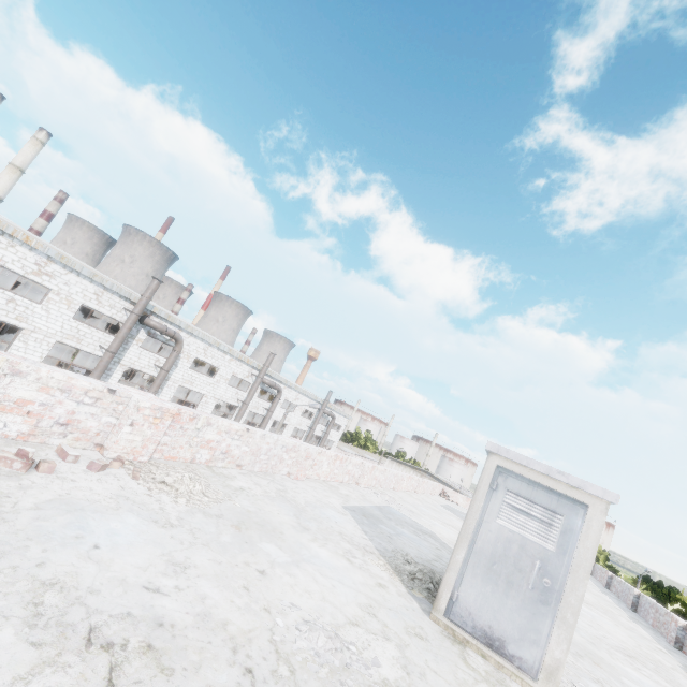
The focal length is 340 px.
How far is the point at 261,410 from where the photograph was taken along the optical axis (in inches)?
1437

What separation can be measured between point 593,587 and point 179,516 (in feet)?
65.8

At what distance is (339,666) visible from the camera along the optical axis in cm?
268

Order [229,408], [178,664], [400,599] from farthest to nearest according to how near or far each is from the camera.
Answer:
1. [229,408]
2. [400,599]
3. [178,664]

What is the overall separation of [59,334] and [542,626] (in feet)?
82.4

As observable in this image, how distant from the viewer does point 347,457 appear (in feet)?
35.2

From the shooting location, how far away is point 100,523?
2.99 m

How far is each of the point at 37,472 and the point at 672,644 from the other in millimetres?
17118

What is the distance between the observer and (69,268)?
19.6 metres

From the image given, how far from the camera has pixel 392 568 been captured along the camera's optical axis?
5.39m

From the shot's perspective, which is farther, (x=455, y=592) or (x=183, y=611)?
(x=455, y=592)

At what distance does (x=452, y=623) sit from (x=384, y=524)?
4.07 m

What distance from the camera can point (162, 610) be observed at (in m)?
2.38

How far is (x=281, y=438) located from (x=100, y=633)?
5.64 metres

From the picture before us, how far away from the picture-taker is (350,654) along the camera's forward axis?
2.87 m

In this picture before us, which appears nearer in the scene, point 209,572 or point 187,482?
point 209,572

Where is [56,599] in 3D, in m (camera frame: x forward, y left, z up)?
(2.07, 1.73, -1.54)

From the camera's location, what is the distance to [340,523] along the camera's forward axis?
21.3 feet

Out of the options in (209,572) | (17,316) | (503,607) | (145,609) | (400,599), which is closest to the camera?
(145,609)

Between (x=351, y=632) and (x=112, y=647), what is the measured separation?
6.89ft

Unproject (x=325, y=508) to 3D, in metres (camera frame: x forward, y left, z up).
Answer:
(7.02, 0.36, -3.37)

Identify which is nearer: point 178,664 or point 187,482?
point 178,664

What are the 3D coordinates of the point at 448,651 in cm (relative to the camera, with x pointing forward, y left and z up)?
(372, -113, -333)
